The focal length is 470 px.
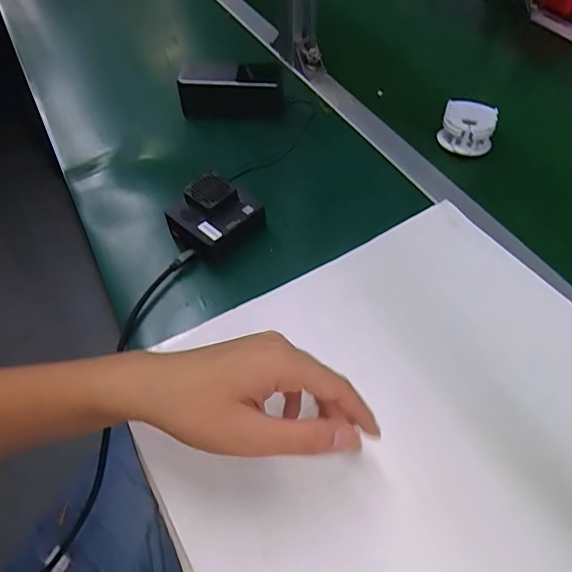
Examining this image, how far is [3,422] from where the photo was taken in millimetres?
311

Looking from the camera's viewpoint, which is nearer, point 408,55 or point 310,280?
point 310,280

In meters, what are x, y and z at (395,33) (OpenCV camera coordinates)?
(0.243, -0.562, 1.053)

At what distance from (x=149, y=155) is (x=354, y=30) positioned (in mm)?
707

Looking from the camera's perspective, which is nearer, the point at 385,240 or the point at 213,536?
the point at 213,536

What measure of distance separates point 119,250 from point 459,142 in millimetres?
409

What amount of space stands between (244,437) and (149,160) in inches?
17.13

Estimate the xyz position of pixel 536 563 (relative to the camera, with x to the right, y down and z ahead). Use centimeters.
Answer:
(20.0, 22.1, 37.6)

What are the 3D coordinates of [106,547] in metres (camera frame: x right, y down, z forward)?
(-0.160, 0.233, 0.420)

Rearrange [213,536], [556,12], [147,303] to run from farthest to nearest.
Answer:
[556,12], [147,303], [213,536]

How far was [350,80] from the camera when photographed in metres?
1.15

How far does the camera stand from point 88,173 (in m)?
0.55

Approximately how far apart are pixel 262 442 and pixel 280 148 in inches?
14.77

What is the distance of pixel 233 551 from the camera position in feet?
1.30

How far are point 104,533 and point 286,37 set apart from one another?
0.65 m

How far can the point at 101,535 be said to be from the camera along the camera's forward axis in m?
0.42

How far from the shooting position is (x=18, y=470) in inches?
21.17

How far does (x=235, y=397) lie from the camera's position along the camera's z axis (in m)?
0.27

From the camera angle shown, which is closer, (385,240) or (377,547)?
(377,547)

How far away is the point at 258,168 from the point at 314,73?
0.24m

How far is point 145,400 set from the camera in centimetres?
28.6

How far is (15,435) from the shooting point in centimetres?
31.7

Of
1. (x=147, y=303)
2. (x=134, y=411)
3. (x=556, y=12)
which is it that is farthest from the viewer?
(x=556, y=12)
